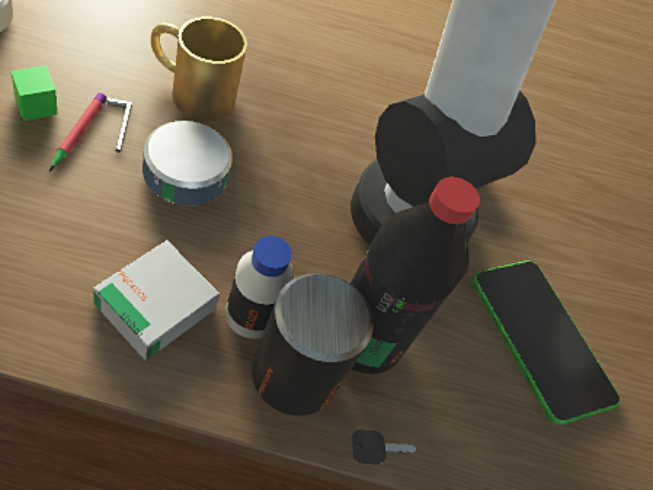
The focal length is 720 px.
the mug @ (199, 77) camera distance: 70.8 centimetres
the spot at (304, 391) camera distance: 55.0 centimetres
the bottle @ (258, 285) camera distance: 56.3 centimetres
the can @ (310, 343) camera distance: 50.9 centimetres
